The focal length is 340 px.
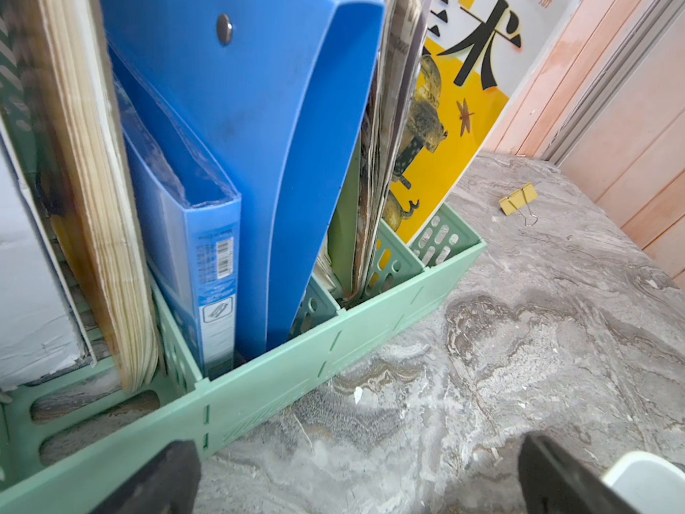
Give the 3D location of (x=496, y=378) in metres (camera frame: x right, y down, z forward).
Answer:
(0.143, 0.105, 0.310)

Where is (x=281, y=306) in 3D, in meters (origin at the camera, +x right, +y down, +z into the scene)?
(-0.034, 0.026, 0.193)

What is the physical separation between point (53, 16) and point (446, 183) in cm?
24.6

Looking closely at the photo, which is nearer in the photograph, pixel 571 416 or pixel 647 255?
pixel 571 416

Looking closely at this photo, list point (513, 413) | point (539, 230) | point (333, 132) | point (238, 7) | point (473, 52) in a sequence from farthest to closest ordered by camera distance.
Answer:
point (539, 230) > point (513, 413) > point (473, 52) > point (333, 132) > point (238, 7)

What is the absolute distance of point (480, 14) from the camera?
0.752ft

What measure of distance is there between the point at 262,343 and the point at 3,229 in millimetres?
116

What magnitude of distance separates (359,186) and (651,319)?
19.71 inches

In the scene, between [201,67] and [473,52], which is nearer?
[201,67]

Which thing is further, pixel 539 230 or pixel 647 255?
pixel 647 255

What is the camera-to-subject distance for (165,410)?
0.142m

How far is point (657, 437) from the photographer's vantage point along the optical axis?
32.2 cm

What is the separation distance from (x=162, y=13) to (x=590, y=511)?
7.20 inches

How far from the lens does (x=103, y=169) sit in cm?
11.6

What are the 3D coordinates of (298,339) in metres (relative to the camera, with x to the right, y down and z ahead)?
(-0.023, 0.040, 0.179)

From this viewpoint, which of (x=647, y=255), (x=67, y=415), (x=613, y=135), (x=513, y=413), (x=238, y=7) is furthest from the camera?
(x=613, y=135)

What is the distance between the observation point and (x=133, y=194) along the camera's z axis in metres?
0.139

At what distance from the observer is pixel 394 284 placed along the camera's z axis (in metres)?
0.272

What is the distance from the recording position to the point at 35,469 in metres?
0.184

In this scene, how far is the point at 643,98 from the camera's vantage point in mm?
608

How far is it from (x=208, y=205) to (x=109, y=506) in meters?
0.077

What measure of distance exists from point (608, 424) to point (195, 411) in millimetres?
368

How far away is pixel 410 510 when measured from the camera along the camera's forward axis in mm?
222
